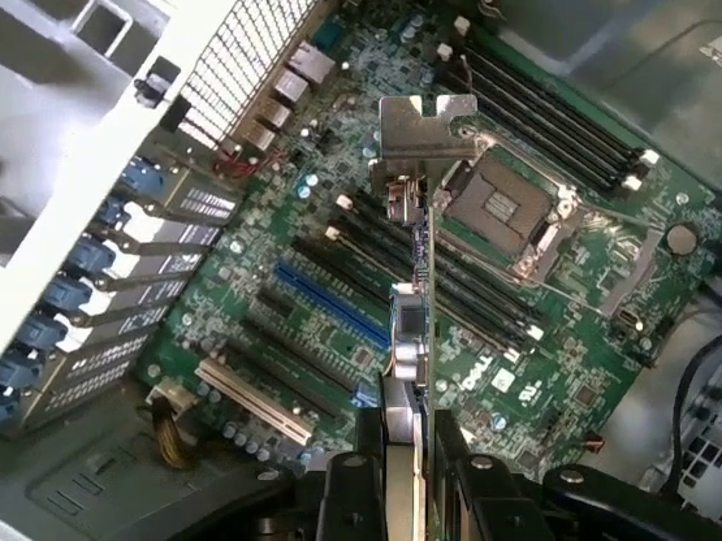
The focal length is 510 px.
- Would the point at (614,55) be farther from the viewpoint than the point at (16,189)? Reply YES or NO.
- NO.
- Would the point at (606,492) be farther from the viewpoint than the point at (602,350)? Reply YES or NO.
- NO.
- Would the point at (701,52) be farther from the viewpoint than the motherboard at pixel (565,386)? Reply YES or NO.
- NO.
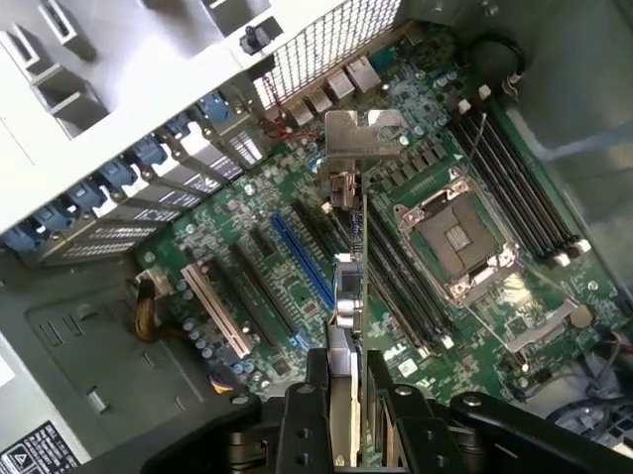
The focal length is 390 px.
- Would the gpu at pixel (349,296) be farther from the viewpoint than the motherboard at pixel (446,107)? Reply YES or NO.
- NO.
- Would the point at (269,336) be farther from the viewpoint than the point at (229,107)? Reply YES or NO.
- YES.
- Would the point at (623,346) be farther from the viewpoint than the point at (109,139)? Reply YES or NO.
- YES.
